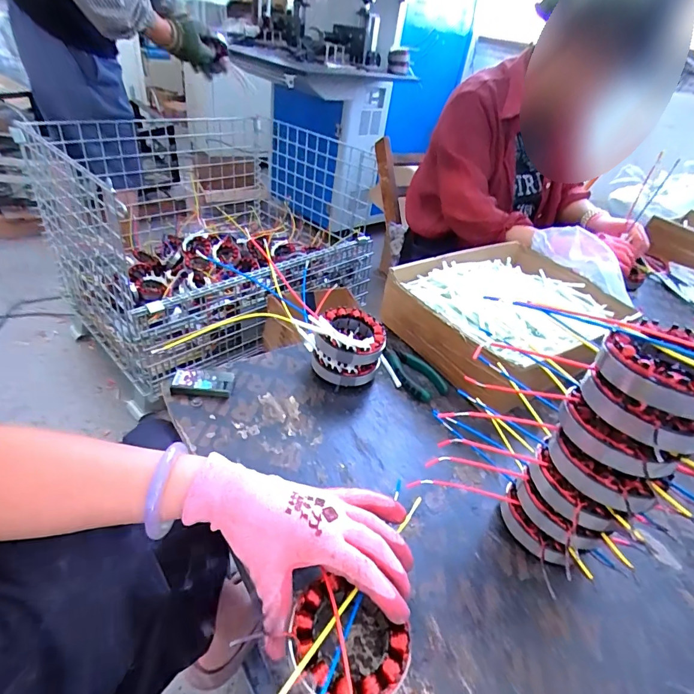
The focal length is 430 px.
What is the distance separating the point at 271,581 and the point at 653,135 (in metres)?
1.88

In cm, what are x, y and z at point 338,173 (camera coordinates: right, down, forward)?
(-2.8, -60.4, 149.0)

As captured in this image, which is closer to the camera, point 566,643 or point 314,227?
point 566,643

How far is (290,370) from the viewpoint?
548 millimetres

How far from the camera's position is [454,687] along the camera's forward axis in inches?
12.30

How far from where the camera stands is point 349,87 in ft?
5.41

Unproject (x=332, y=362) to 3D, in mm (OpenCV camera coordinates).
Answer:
(-18, 19, 512)

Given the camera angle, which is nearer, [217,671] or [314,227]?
[217,671]

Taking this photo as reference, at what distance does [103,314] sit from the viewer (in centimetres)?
121.2

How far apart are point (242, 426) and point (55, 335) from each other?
1.25 meters

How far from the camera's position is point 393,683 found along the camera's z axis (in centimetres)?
28.7

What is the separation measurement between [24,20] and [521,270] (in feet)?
4.42

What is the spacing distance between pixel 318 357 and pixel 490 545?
10.78 inches

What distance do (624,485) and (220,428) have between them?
372mm

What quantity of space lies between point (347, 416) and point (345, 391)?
0.124 feet

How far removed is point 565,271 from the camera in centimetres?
72.5

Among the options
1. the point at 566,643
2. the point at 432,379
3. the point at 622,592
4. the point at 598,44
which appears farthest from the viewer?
the point at 598,44

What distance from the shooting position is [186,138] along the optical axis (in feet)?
5.04

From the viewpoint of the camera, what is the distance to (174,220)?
1.61m

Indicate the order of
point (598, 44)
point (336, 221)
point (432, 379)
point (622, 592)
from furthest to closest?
1. point (336, 221)
2. point (598, 44)
3. point (432, 379)
4. point (622, 592)

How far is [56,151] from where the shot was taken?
1065 mm

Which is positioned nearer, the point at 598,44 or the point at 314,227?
the point at 598,44

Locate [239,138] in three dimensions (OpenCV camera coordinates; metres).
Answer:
(-0.387, -0.749, 1.540)
